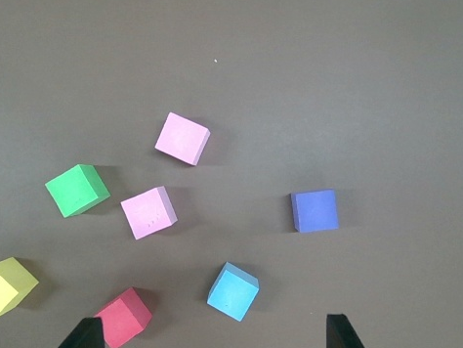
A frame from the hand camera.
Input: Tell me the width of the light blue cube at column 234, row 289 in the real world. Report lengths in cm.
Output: 6.4 cm
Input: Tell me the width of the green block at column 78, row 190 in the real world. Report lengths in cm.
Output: 7.5 cm
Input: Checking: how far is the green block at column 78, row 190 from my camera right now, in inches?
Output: 22.6 in
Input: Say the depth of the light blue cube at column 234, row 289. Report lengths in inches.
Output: 22.7 in
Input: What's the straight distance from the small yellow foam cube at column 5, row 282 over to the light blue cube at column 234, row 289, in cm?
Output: 35.0 cm
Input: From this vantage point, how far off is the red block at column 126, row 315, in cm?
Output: 57.6 cm
